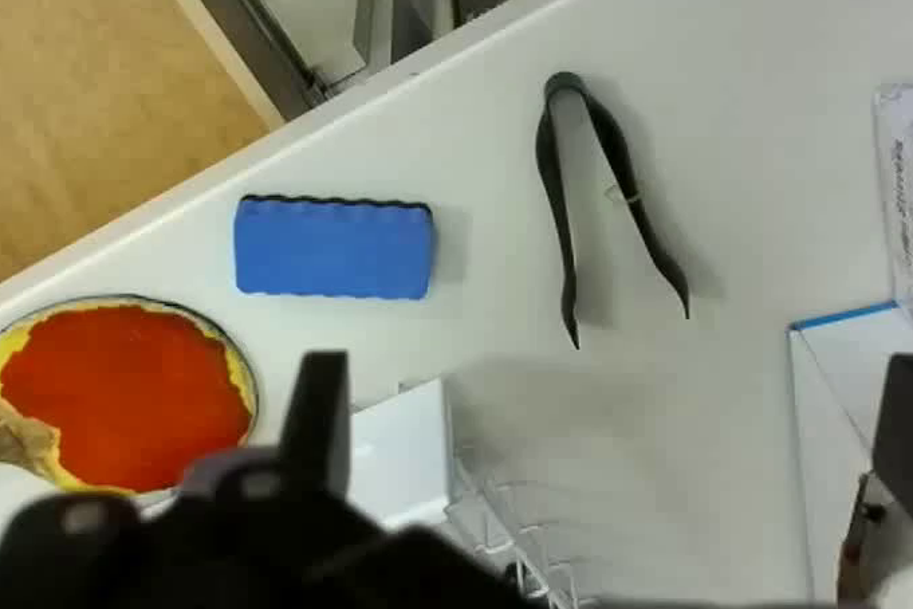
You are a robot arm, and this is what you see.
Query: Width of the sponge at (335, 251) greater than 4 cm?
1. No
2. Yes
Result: 2
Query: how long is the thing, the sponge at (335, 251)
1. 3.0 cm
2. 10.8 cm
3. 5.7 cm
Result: 2
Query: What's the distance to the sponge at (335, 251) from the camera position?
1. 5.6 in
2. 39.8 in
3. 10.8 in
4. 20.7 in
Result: 4
